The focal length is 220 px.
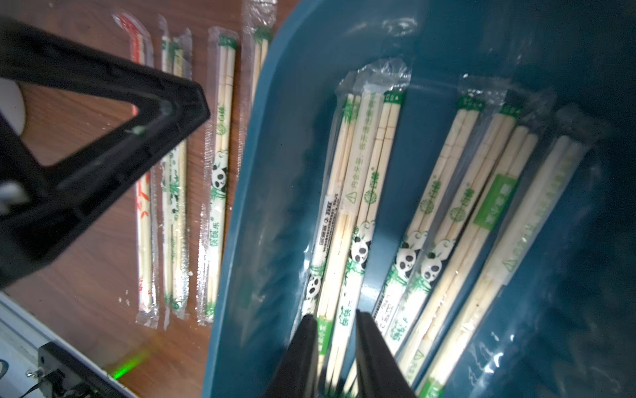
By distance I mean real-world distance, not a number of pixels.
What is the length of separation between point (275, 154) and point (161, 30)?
0.185m

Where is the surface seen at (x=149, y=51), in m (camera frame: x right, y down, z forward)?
(-0.151, -0.120, 0.191)

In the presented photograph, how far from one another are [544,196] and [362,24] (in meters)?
0.122

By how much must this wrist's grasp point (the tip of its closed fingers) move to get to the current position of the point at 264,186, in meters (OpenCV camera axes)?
(-0.033, -0.058, 0.010)

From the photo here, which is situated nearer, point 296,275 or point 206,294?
point 296,275

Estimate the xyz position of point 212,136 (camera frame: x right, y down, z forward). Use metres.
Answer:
(-0.091, -0.050, 0.182)

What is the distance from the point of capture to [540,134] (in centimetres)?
11.6

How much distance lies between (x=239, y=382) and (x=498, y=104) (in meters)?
0.203

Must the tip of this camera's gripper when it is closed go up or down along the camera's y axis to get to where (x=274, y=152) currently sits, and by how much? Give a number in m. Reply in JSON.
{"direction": "up", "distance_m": 0.072}

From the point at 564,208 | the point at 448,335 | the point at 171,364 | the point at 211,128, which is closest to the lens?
the point at 564,208

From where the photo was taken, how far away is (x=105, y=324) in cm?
23.7

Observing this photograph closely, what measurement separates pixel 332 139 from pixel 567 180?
124 millimetres

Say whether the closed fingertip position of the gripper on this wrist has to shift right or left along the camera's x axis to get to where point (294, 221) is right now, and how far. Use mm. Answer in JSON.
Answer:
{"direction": "left", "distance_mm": 24}

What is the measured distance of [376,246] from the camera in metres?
0.148

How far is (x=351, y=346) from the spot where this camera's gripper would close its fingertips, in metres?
0.073

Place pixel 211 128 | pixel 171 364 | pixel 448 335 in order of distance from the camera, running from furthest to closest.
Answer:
pixel 171 364
pixel 211 128
pixel 448 335

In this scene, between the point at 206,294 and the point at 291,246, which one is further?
the point at 206,294

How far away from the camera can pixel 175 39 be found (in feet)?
0.609

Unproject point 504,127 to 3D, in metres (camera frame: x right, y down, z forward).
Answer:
(0.096, -0.037, 0.119)

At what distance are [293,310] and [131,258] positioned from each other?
177 mm

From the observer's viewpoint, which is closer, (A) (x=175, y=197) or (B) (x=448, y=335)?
(B) (x=448, y=335)

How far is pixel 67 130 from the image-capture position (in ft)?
0.737

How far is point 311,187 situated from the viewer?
0.146m

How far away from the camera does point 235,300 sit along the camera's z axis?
109 millimetres

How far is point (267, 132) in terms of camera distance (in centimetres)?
9.5

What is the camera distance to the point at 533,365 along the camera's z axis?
11.8cm

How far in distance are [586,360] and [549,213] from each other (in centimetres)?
6.2
